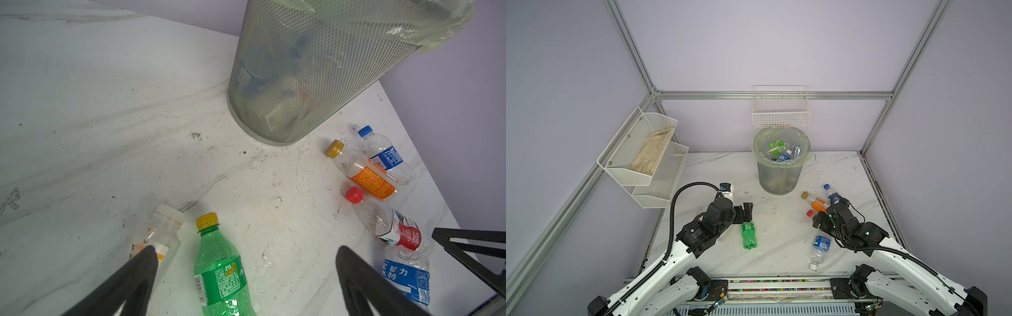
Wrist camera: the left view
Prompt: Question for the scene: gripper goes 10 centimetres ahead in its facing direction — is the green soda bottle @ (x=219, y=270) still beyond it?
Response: No

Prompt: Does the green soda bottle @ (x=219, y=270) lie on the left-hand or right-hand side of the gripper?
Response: left

